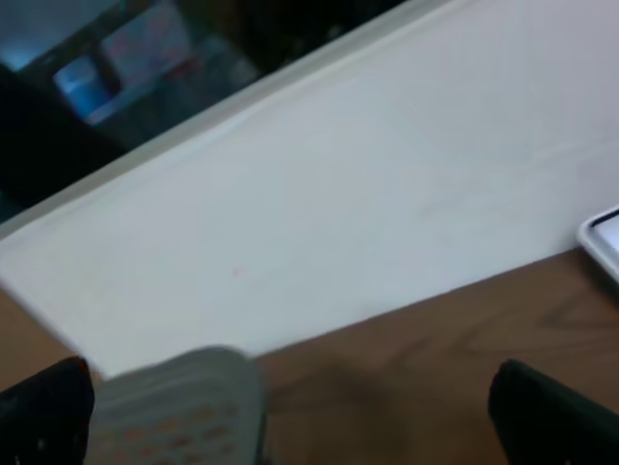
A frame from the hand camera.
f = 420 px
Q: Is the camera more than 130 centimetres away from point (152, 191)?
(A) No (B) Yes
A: A
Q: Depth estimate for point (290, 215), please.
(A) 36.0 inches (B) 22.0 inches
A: B
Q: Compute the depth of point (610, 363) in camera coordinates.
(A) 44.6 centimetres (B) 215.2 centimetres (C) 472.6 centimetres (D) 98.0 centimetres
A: A
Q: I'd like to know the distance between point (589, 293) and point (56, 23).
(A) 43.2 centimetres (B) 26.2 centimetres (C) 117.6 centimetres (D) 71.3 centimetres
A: D
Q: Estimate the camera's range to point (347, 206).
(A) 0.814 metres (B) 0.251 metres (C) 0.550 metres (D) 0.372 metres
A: C
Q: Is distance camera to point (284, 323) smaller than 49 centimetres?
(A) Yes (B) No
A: B
